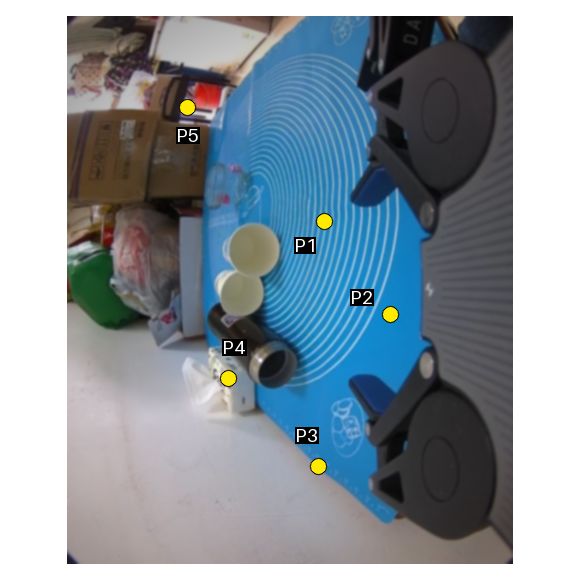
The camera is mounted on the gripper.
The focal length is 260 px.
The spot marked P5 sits 164.5cm from the camera.
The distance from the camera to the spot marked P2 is 20.0cm.
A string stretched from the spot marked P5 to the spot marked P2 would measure 235.1cm.
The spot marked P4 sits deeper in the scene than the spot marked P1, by 15.8cm.
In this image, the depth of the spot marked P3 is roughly 29.6cm.
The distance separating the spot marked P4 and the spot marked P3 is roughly 21.4cm.
